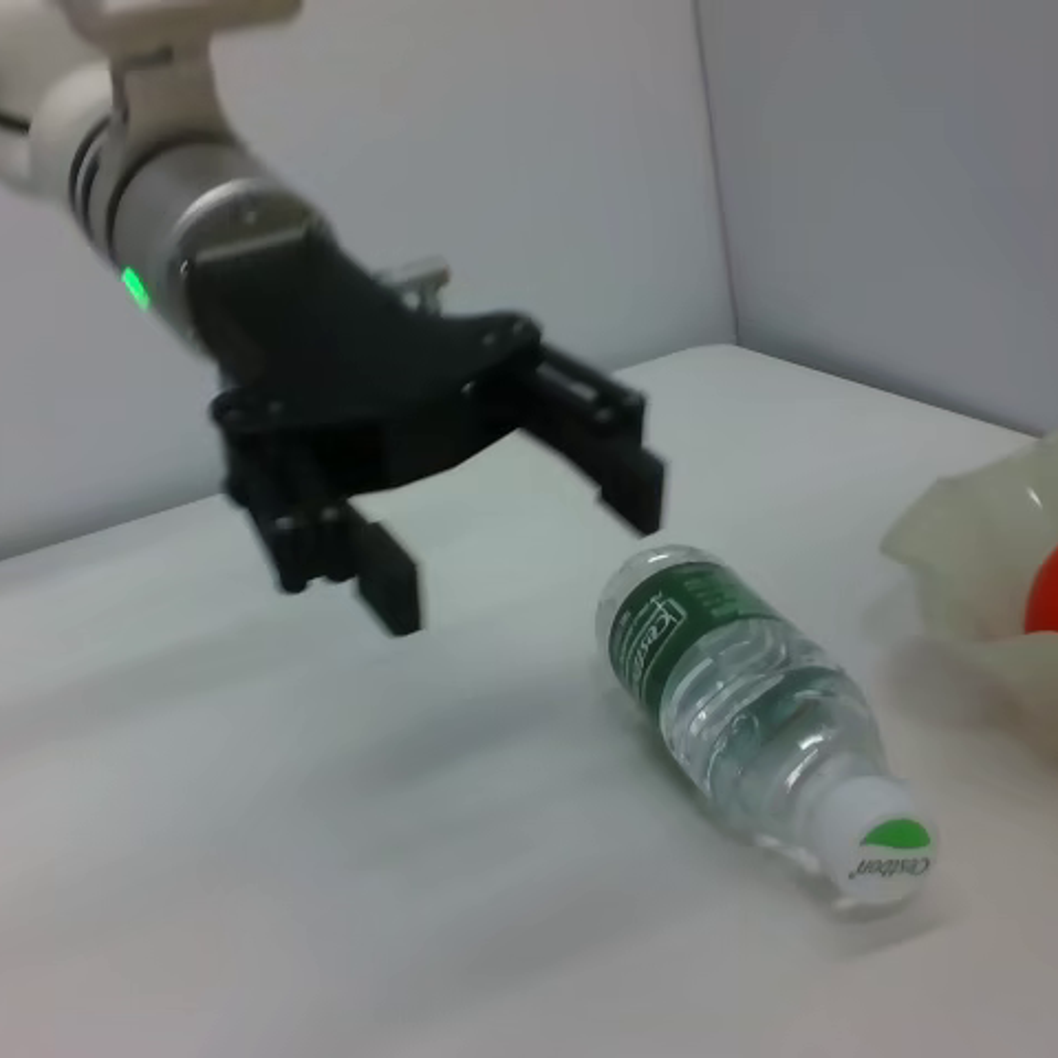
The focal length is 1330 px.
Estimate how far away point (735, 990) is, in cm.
37.3
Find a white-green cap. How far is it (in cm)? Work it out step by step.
Location: (871, 838)
Edge pixels: (835, 786), (911, 894)
Apparent size = √((911 − 835)² + (894 − 786)²) = 132 px
Real size ≈ 3.5 cm
Distance from the camera = focal length × real size ÷ apparent size = 1330 × 3.5 ÷ 132 = 35.3 cm
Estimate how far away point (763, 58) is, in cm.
82.4
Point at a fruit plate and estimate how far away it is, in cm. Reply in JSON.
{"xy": [975, 541], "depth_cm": 50.3}
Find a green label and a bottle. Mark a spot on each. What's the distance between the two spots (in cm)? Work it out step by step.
Green label: pixel (686, 600), depth ≈ 46.1 cm
Bottle: pixel (765, 721), depth ≈ 40.2 cm
Offset across the image ≈ 3.7 cm
Depth offset = 46.1 − 40.2 = 5.9 cm
Straight-line distance = √(offset across the image² + depth offset²) = √(3.7² + 5.9²) = 7.0 cm
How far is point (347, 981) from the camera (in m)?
0.41
